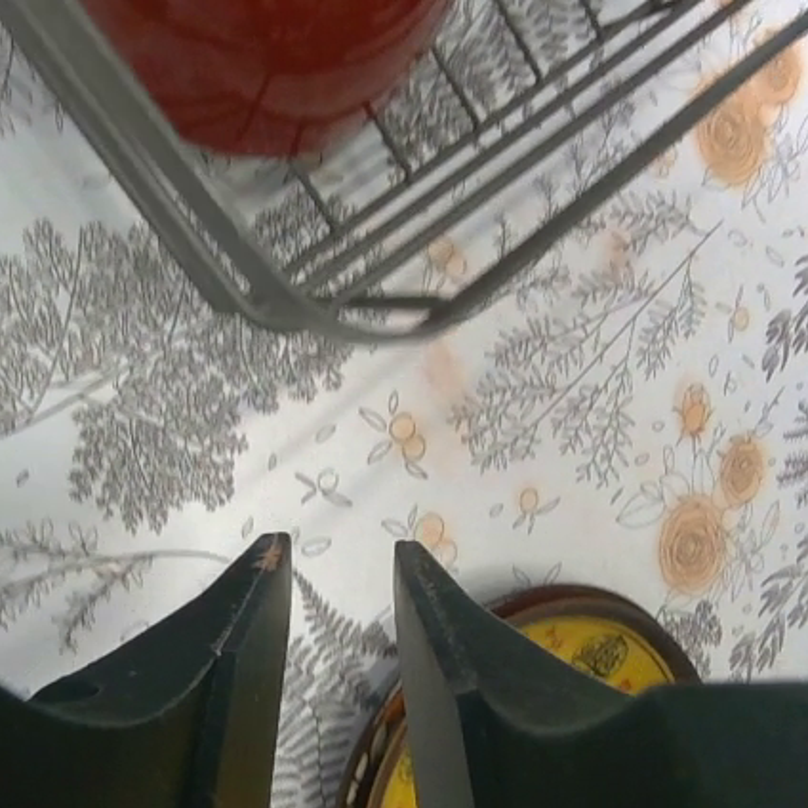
The rack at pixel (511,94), left of the hand or right of it? right
Along the approach direction, how far must the gripper still advance to reach the rack? 7.2 inches
